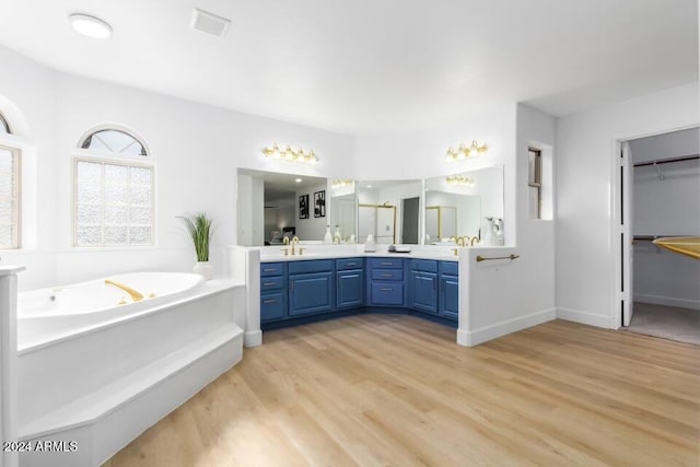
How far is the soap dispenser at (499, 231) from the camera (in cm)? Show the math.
Opposite edges: (498, 217), (502, 245)
Real span ≈ 31.1 cm
Apparent span = √((502 − 498)² + (245 − 217)²) = 28 px
Focal length ≈ 330 px
Depth = focal length × real span / apparent span = 330 × 31.1 / 28 = 366.5 cm
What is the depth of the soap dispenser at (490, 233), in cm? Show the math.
Opposite edges: (487, 217), (490, 246)
Real span ≈ 32.2 cm
Apparent span = √((490 − 487)² + (246 − 217)²) = 29 px
Depth = focal length × real span / apparent span = 330 × 32.2 / 29 = 366.4 cm
